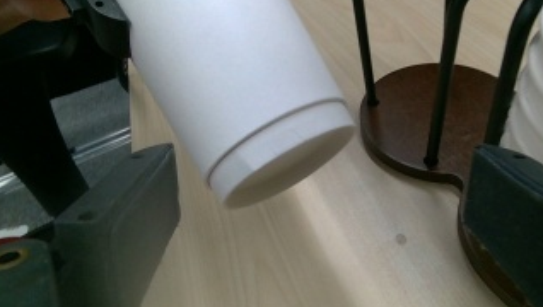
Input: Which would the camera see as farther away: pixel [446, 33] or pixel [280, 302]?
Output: pixel [280, 302]
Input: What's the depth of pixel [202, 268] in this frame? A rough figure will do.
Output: around 0.22 m
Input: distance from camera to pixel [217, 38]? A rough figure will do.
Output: around 0.12 m
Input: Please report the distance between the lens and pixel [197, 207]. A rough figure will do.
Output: around 0.25 m
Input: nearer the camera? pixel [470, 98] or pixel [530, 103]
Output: pixel [530, 103]
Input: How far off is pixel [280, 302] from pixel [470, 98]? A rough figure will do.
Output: around 0.18 m
